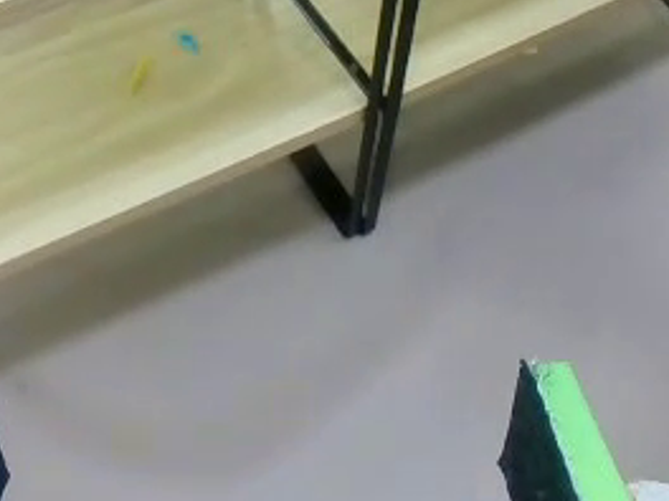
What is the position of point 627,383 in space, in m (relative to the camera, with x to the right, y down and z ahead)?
(0.214, 0.099, 0.647)

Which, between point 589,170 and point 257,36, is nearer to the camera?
point 257,36

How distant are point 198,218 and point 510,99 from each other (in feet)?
0.920

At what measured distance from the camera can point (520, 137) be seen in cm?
74.0

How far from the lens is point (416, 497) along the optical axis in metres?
0.598

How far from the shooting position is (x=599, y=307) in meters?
0.674

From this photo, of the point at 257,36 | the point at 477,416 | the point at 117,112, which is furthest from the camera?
the point at 477,416

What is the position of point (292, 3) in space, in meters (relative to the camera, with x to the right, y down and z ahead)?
(-0.026, -0.160, 0.582)

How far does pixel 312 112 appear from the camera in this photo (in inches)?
21.22

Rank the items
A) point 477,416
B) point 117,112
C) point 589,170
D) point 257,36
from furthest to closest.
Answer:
point 589,170, point 477,416, point 257,36, point 117,112

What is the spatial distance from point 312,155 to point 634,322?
0.915ft

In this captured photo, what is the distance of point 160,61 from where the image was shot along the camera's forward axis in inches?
21.62

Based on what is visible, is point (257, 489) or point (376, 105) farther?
point (257, 489)

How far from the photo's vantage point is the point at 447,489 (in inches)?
23.70

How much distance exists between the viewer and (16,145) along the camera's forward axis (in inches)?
20.14

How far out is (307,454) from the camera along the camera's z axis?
23.85 inches

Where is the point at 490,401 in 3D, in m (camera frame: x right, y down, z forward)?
(0.109, 0.106, 0.633)

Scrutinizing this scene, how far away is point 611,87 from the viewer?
0.774m

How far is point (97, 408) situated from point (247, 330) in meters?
0.118

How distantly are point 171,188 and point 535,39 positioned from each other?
260 millimetres

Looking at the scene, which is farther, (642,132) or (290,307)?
(642,132)

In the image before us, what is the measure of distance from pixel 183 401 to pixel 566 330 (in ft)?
0.915

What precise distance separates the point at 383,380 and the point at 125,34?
0.291 metres
